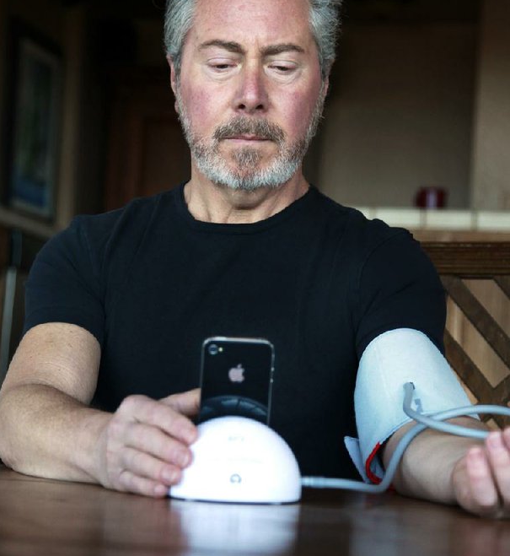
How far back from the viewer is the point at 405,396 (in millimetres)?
1126

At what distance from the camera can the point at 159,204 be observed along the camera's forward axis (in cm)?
165

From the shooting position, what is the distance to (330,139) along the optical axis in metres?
7.75

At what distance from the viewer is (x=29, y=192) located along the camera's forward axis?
6405mm

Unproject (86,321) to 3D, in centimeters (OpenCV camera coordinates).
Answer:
(-21, 6, 151)

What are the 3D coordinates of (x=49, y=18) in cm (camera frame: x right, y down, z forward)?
(-117, -147, 679)

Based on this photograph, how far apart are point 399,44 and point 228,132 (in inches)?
249

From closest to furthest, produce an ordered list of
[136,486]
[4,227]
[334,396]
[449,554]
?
[449,554], [136,486], [334,396], [4,227]

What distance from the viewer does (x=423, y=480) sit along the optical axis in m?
1.08

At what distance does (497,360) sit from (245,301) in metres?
0.80

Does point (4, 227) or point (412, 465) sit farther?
point (4, 227)

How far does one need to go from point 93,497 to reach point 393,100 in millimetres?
6932

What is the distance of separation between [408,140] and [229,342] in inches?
265

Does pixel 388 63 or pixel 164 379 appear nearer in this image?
pixel 164 379

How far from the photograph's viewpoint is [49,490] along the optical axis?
1.00m

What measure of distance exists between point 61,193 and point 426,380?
233 inches

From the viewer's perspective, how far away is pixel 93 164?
7.51 m

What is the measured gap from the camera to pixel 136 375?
1.51m

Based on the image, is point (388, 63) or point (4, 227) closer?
point (4, 227)

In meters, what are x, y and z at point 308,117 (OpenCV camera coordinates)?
(0.07, -0.22, 1.61)

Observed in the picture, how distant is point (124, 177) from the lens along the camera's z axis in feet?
25.5

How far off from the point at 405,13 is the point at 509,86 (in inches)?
45.7

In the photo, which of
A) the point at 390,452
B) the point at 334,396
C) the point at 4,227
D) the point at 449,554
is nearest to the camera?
the point at 449,554
